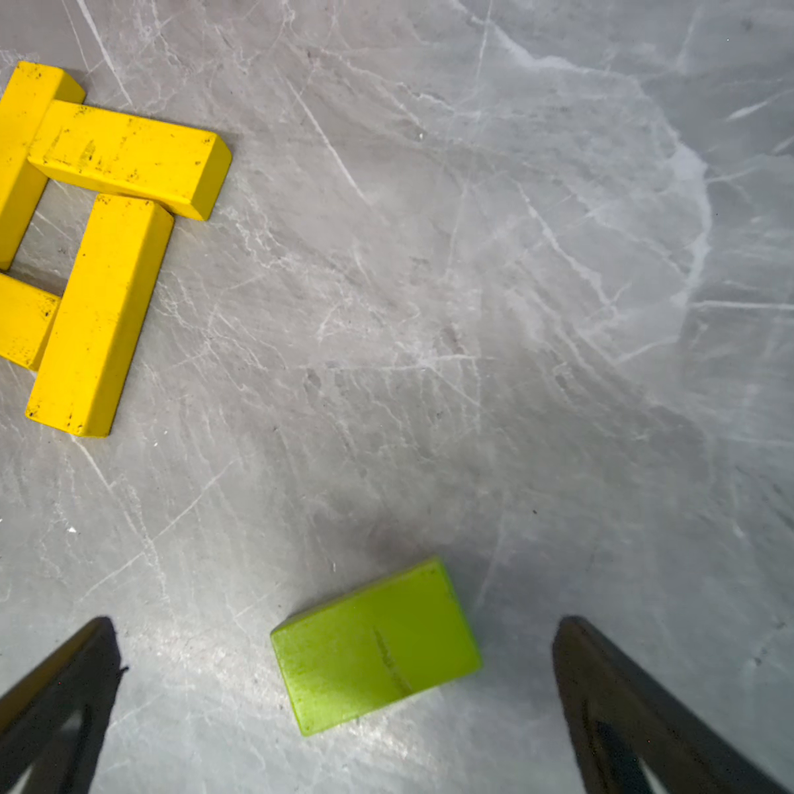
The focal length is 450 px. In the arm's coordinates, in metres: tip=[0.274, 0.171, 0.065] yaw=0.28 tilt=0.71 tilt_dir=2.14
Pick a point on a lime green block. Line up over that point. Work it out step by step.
Lime green block: at (381, 643)
Spot straight below the gripper: (371, 598)
Error right in the image: about 0.003 m
Error up in the image: about -0.011 m
Image right, in the arm's axes = (cos(yaw), sin(yaw)) = (cos(0.28), sin(0.28)) = (0.961, 0.276)
Image up, in the arm's axes = (-sin(yaw), cos(yaw)) = (-0.276, 0.961)
Move = error right * image right + error up * image up = 0.003 * (0.961, 0.276) + (-0.011) * (-0.276, 0.961) = (0.006, -0.010) m
New position = tip + move = (0.274, 0.171) + (0.006, -0.010) = (0.280, 0.161) m
Length of the move = sqrt(0.006^2 + (-0.010)^2) = 0.012 m
Lined up already (within 0.02 m)? 0.012 < 0.02, so yes
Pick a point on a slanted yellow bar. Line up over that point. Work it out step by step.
Slanted yellow bar: at (94, 332)
Spot straight below the gripper: (371, 598)
Error right in the image: about -0.107 m
Error up in the image: about 0.086 m
Image right, in the arm's axes = (cos(yaw), sin(yaw)) = (cos(0.28), sin(0.28)) = (0.961, 0.276)
Image up, in the arm's axes = (-sin(yaw), cos(yaw)) = (-0.276, 0.961)
Move = error right * image right + error up * image up = -0.107 * (0.961, 0.276) + 0.086 * (-0.276, 0.961) = (-0.127, 0.053) m
New position = tip + move = (0.274, 0.171) + (-0.127, 0.053) = (0.147, 0.224) m
Length of the move = sqrt((-0.127)^2 + 0.053^2) = 0.138 m
Lined up already (within 0.02 m)? 0.138 >= 0.02, so no
